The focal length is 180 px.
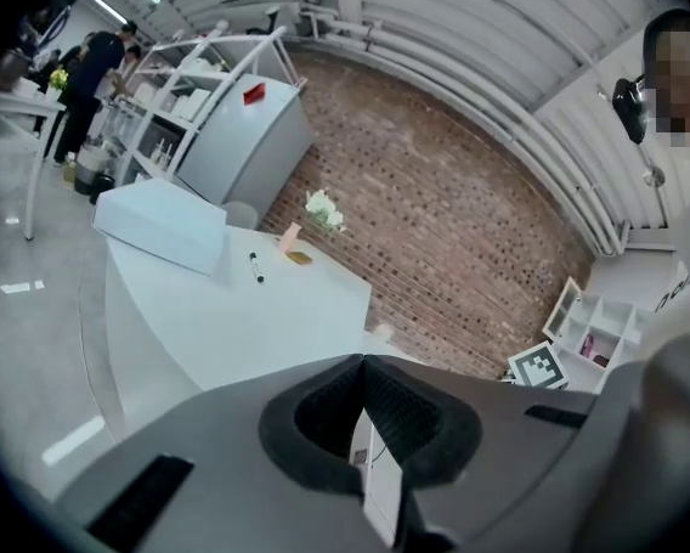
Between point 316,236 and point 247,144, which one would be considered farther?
point 316,236

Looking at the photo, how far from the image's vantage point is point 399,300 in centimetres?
148.6

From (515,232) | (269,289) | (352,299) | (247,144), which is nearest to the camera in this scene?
(269,289)

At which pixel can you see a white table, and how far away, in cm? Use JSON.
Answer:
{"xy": [273, 320], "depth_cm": 34.0}

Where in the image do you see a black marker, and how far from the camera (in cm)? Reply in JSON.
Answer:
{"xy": [255, 269], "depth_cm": 46.9}

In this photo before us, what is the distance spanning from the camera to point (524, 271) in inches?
50.91

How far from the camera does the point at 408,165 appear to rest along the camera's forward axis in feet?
4.279

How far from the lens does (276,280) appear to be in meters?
0.497

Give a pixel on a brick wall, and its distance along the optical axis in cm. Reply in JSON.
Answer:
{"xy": [456, 235], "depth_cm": 134.2}

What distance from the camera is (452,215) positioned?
4.336ft

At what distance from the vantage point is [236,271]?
1.313 ft

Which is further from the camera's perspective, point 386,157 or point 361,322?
point 386,157

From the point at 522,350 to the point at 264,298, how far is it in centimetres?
242.4

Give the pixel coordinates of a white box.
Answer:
[163, 225]

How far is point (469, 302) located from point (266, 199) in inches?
75.10

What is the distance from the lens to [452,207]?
131.0 centimetres

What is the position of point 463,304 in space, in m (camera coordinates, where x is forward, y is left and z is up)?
(1.418, -1.032, -0.260)

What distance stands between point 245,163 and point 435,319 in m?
1.799

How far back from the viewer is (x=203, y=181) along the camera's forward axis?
91.0cm

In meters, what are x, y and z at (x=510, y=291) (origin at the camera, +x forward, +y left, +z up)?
(1.339, -1.549, -0.165)

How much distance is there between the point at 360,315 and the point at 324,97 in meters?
1.925
